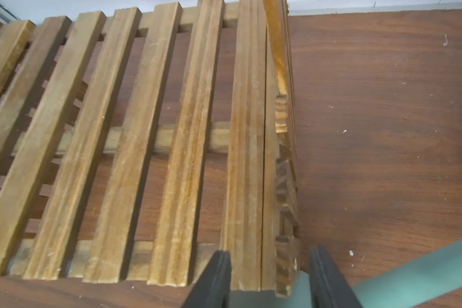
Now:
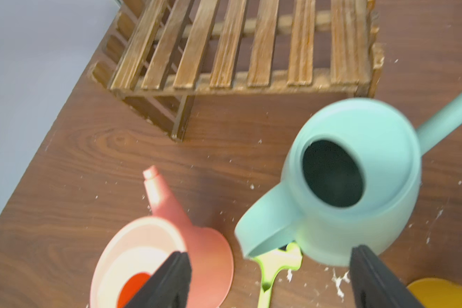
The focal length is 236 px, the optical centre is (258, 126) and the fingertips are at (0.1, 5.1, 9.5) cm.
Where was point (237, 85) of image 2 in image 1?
[75, 270]
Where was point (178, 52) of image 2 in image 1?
out of view
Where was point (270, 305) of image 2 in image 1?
out of view
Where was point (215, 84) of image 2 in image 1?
[33, 276]
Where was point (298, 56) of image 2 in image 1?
[172, 224]
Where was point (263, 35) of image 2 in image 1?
[124, 171]
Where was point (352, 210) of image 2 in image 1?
out of view
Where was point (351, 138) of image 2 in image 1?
out of view
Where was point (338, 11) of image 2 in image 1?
[240, 132]
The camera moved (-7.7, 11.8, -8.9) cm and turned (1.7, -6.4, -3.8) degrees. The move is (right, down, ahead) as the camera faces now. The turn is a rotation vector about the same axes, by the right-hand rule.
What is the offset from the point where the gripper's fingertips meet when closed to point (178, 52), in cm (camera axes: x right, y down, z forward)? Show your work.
Same point in image 1: out of view, so can't triangulate
Depth ≈ 29.5 cm
Right of the camera ≈ -10.1 cm
Down from the camera ≈ -8.7 cm
Offset = (right, down, depth) - fingertips = (-10.1, -8.7, 29.5) - (0.1, 5.1, 9.5) = (-10.2, -13.8, 20.0) cm
Between the fingers? no
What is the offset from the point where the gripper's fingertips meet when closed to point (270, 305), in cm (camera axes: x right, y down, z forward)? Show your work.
Same point in image 1: out of view, so can't triangulate
Depth ≈ 28.3 cm
Right of the camera ≈ 1.4 cm
Down from the camera ≈ 20.0 cm
Offset = (right, down, depth) - fingertips = (1.4, 20.0, 28.3) - (0.1, 5.1, 9.5) = (1.3, 14.9, 18.8) cm
Between the fingers? no
